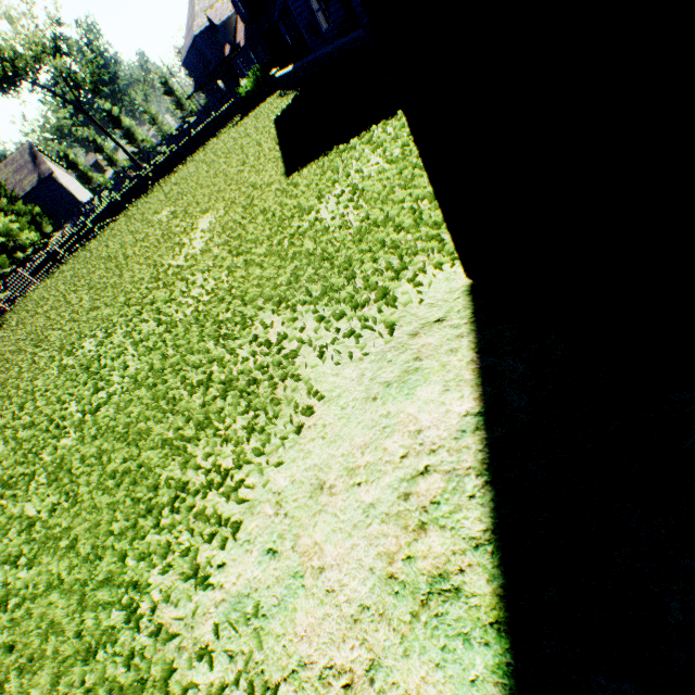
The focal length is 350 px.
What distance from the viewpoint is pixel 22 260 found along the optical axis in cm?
2678

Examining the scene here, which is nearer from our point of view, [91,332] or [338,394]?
[338,394]

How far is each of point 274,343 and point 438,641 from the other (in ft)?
9.50

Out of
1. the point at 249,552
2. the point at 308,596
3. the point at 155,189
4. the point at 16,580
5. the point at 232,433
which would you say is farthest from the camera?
the point at 155,189

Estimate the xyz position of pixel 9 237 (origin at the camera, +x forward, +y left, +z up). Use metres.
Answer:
(25.84, 25.16, 8.20)

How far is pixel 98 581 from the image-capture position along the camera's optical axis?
2.90m

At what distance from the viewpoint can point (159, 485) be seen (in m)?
3.36

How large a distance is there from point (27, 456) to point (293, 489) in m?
5.41

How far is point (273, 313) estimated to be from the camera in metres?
4.32

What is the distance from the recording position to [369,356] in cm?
302

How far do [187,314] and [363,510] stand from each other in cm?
480

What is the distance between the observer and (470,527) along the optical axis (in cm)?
184

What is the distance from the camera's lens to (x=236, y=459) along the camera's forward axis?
10.1ft

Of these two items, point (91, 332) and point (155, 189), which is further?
point (155, 189)

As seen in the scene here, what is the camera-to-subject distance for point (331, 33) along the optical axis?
53.0 feet

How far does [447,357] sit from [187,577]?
2.49m

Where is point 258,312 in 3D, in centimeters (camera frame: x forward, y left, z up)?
(459, 117, 47)

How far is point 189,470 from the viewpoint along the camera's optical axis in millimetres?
3305

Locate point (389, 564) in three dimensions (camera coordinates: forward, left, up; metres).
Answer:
(1.93, -0.23, -1.20)

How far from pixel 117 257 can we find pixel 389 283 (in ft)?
42.9

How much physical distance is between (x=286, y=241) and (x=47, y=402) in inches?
216

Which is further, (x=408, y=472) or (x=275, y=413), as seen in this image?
(x=275, y=413)

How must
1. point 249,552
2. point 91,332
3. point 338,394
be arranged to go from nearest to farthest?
1. point 249,552
2. point 338,394
3. point 91,332
